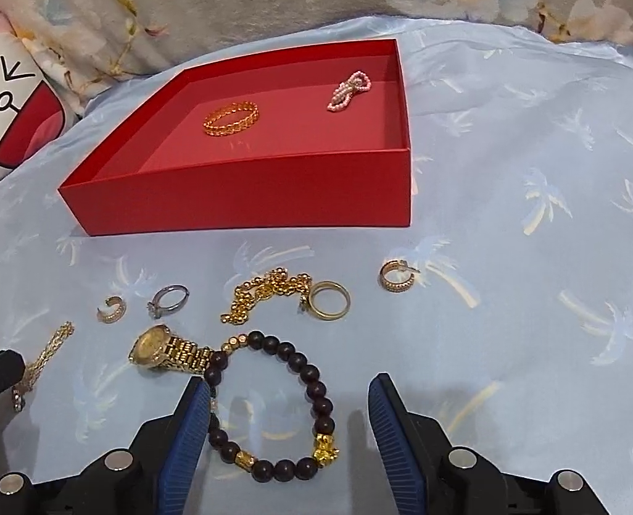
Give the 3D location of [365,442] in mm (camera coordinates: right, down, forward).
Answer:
(19, 68, 129)

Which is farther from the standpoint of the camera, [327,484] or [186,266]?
[186,266]

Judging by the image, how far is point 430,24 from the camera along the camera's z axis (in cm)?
42.0

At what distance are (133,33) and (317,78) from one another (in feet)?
1.134

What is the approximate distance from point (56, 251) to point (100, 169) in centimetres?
7.6

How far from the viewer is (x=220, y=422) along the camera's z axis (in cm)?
14.2

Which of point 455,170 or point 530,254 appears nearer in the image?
point 530,254

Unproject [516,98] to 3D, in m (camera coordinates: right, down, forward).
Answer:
(0.188, -0.151, 0.301)

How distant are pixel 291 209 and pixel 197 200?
0.058m

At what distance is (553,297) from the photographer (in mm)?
160

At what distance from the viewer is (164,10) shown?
44.8 centimetres

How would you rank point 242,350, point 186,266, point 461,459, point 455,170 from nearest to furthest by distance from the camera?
point 461,459 < point 242,350 < point 186,266 < point 455,170

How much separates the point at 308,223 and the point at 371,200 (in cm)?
4.0

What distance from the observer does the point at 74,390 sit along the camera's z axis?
0.160m

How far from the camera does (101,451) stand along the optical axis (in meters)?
0.135

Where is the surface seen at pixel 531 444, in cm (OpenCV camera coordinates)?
(8.3, 6.7, 11.5)

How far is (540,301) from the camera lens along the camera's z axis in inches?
6.33

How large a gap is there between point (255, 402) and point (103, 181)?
0.566 ft

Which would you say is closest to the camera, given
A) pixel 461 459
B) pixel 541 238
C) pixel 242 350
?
pixel 461 459

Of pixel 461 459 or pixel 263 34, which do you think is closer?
pixel 461 459

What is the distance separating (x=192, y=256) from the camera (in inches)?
8.74

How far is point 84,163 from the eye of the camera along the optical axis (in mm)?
254

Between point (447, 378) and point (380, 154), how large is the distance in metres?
0.107
